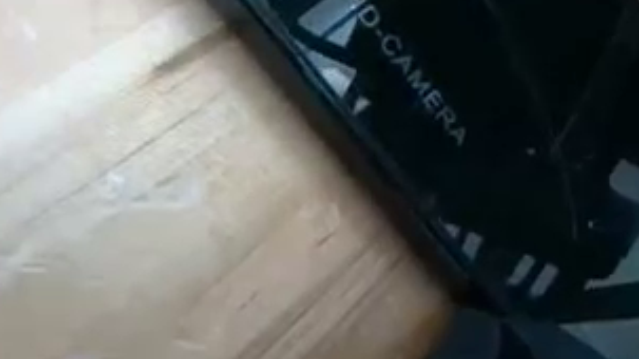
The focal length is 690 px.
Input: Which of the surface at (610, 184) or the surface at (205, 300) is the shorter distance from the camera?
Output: The surface at (205, 300)
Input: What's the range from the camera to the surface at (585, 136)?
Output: Approximately 0.117 m
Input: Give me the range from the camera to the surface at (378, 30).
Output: Approximately 0.108 m
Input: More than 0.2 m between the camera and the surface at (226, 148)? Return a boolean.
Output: False
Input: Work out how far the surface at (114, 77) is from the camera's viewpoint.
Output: Approximately 0.100 m
